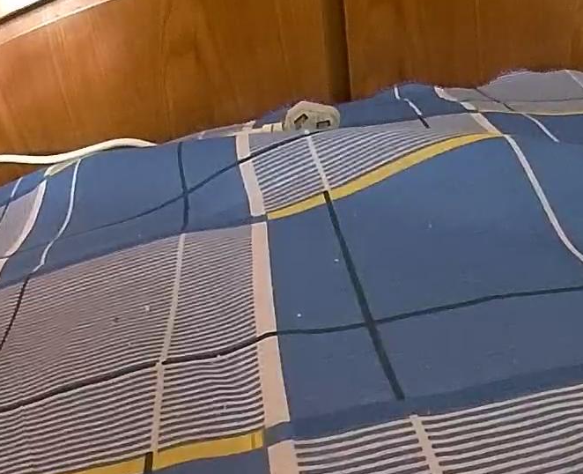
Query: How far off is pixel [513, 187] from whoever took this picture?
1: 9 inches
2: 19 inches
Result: 1
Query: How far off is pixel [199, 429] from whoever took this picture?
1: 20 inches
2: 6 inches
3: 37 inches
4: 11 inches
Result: 2
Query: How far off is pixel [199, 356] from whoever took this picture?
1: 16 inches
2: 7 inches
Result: 2
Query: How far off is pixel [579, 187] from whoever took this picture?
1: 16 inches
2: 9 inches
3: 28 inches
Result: 2
